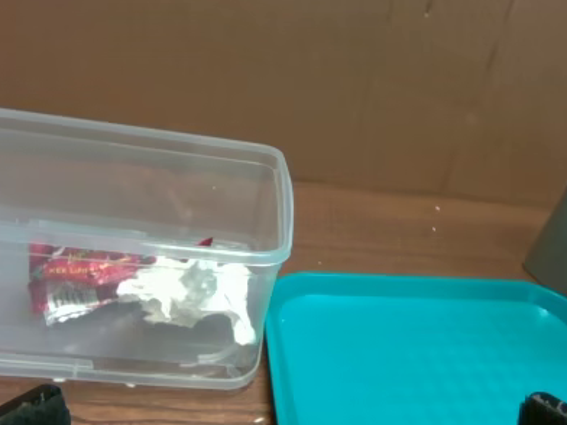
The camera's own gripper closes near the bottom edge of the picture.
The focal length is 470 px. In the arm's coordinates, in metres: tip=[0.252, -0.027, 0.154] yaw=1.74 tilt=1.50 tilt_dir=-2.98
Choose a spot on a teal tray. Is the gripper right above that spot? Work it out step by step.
Teal tray: at (411, 357)
Going straight down, the gripper lands: below the image
Offset right in the image ≈ 0.119 m
Offset up in the image ≈ 0.206 m
Image right, in the arm's axes = (cos(yaw), sin(yaw)) = (cos(1.74), sin(1.74)) = (-0.168, 0.986)
Image up, in the arm's axes = (-sin(yaw), cos(yaw)) = (-0.986, -0.168)
Move = offset right × image right + offset up × image up = 0.119 × (-0.168, 0.986) + 0.206 × (-0.986, -0.168) = (-0.223, 0.083) m
New position = tip + move = (0.252, -0.027) + (-0.223, 0.083) = (0.029, 0.056) m
Distance to move = √((-0.223)² + 0.083²) = 0.238 m
Lined up (within 0.02 m)? 0.238 ≥ 0.02, so no
